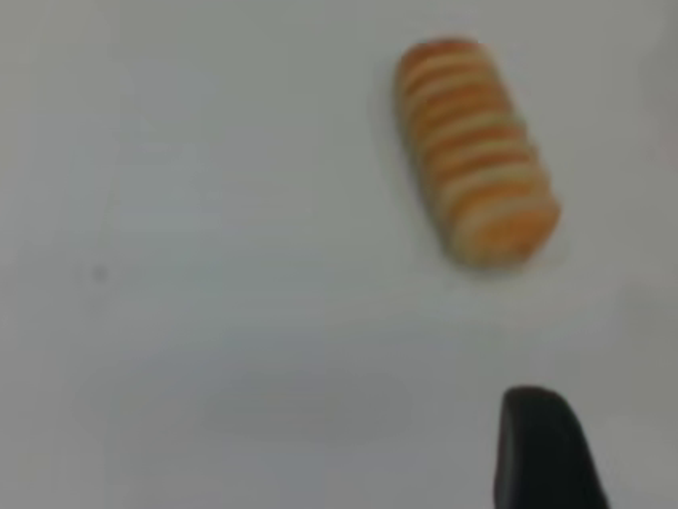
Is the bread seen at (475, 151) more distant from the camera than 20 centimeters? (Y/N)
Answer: Y.
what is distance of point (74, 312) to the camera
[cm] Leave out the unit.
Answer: 50.5
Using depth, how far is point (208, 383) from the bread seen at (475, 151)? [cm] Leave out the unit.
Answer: 18.3
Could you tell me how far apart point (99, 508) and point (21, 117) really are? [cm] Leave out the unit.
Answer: 24.1
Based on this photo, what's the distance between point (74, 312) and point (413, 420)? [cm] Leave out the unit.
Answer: 18.1
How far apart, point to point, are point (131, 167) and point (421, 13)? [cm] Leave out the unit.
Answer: 21.1
